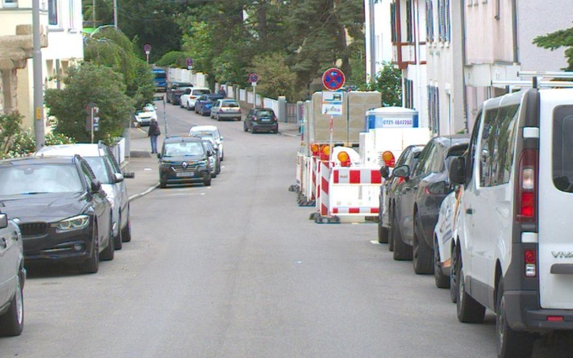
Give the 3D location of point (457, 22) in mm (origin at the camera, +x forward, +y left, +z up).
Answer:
(68787, -5531, 5042)

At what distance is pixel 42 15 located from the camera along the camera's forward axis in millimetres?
63331

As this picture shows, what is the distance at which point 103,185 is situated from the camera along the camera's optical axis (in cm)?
2685

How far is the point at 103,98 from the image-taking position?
7084cm

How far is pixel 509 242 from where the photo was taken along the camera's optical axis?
15.7 m

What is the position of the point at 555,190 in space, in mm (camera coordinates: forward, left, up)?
(14133, -1785, -77)

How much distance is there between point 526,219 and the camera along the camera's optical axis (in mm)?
14661

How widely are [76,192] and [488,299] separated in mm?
9376

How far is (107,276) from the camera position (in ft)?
83.0

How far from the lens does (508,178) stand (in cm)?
1580

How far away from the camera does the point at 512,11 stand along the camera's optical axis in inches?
2013

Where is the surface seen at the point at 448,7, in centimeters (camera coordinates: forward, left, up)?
(6914, -526, 555)

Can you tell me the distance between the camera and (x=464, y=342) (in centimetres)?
1672
